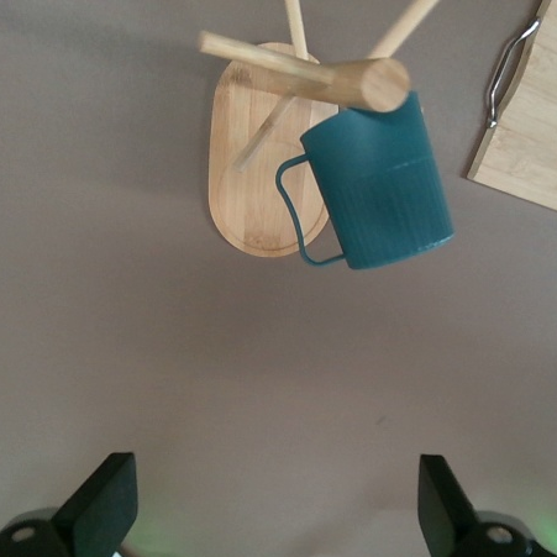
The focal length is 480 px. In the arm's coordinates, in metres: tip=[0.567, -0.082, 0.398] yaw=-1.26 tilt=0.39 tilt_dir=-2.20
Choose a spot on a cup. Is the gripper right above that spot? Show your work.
Cup: pixel (371, 159)
Spot straight below the gripper: (209, 219)
Offset right in the image ≈ 0.088 m
Offset up in the image ≈ 0.087 m
Image right, in the arm's axes = (cos(yaw), sin(yaw)) = (cos(-1.26), sin(-1.26)) = (0.306, -0.952)
Image up, in the arm's axes = (-sin(yaw), cos(yaw)) = (0.952, 0.306)
Move = offset right × image right + offset up × image up = 0.088 × (0.306, -0.952) + 0.087 × (0.952, 0.306) = (0.110, -0.057) m
New position = tip + move = (0.567, -0.082) + (0.110, -0.057) = (0.677, -0.139) m
Distance to move = √(0.110² + (-0.057)²) = 0.124 m
Lined up (within 0.02 m)? 0.124 ≥ 0.02, so no
